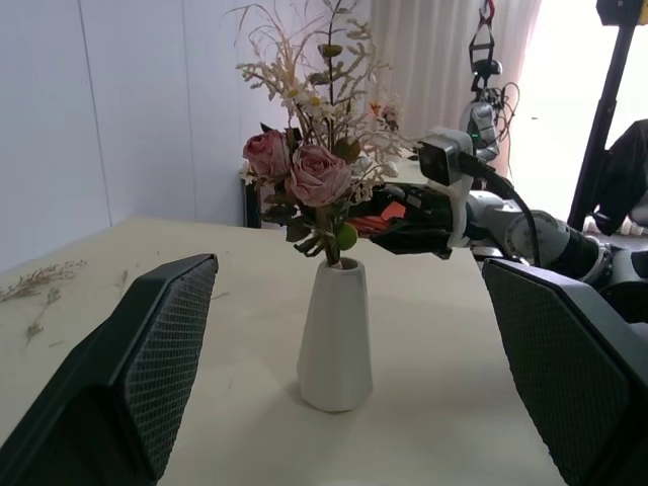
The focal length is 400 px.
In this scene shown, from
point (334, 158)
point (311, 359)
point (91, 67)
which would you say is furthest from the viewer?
point (91, 67)

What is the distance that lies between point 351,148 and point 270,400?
0.855ft

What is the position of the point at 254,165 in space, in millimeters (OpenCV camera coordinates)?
(-45, -57, 284)

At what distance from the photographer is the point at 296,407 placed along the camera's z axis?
15.39 inches

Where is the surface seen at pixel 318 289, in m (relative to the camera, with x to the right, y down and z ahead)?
(0.000, 0.040, 0.361)

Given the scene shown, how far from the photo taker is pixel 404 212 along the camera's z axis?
1.293 ft

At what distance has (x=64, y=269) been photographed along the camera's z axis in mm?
680

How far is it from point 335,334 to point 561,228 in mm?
248

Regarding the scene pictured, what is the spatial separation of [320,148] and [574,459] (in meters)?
0.244

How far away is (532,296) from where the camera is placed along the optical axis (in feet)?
0.266

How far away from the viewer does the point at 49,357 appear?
0.454 m

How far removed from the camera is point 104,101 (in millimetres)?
896

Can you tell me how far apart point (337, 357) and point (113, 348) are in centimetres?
32.0

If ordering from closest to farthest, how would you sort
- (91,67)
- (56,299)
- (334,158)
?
1. (334,158)
2. (56,299)
3. (91,67)

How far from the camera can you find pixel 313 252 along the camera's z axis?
0.350 metres

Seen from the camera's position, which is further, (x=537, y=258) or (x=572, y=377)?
(x=537, y=258)

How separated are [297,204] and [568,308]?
9.58 inches

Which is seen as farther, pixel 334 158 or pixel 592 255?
pixel 592 255

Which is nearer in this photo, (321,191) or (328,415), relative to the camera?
(321,191)

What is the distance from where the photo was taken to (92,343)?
2.49 inches

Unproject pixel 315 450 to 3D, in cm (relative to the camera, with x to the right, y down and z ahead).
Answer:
(-0.2, 17.7, 34.2)

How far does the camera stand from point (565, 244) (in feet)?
1.281

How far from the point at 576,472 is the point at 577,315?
27 mm
